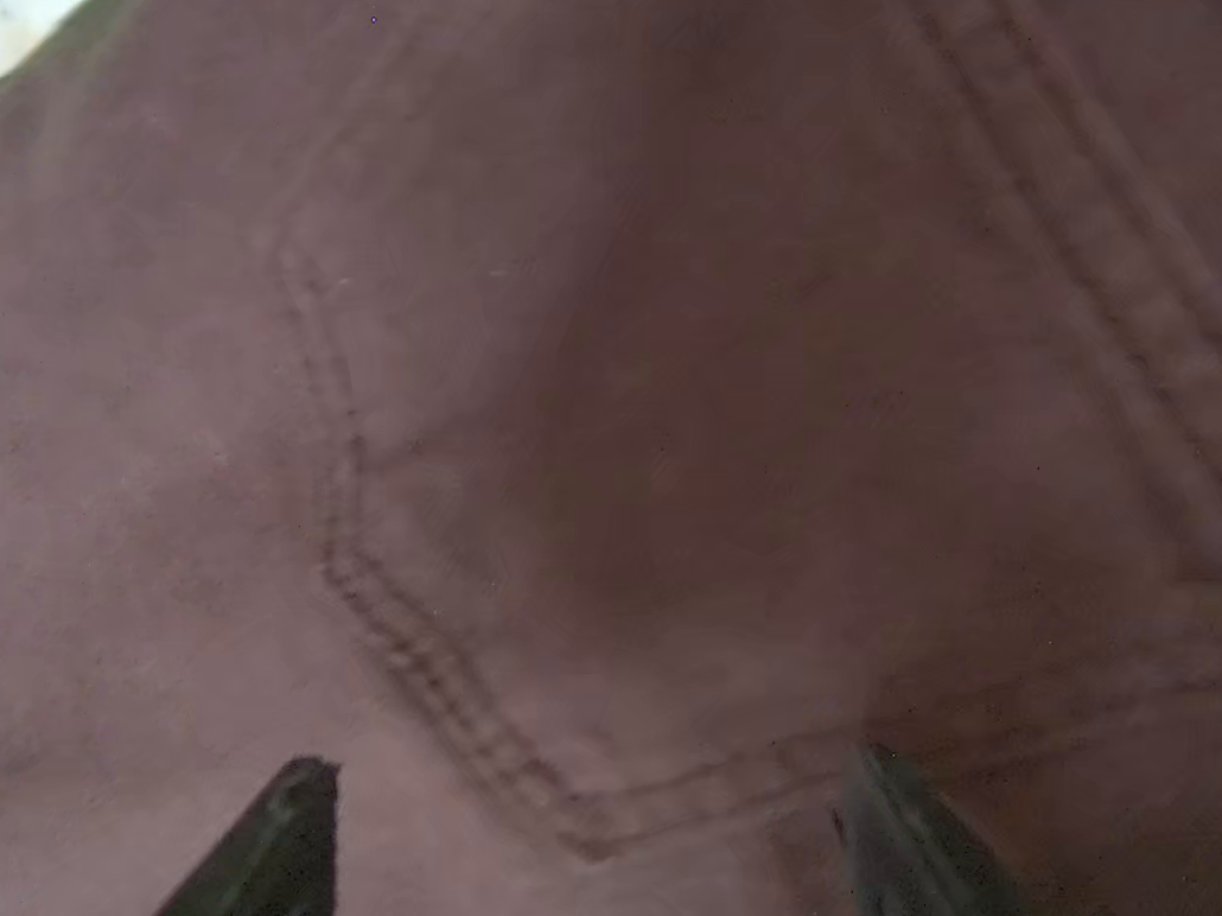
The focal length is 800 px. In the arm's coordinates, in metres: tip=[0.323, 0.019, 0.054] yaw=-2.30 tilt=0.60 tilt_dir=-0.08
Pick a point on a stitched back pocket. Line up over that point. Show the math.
Stitched back pocket: at (791, 407)
Where the gripper would land: (647, 741)
Gap right in the picture ≈ 0.020 m
Gap up in the picture ≈ 0.046 m
Picture right, in the arm's axes = (cos(yaw), sin(yaw)) = (cos(-2.30), sin(-2.30)) = (-0.666, -0.746)
Picture up, in the arm's axes = (-sin(yaw), cos(yaw)) = (0.746, -0.666)
Move = gap right × picture right + gap up × picture up = 0.020 × (-0.666, -0.746) + 0.046 × (0.746, -0.666) = (0.021, -0.046) m
Target = tip + move = (0.323, 0.019) + (0.021, -0.046) = (0.344, -0.027) m
Length of the move = √(0.021² + (-0.046)²) = 0.051 m
Lined up before the move (within 0.02 m)? 0.051 ≥ 0.02, so no
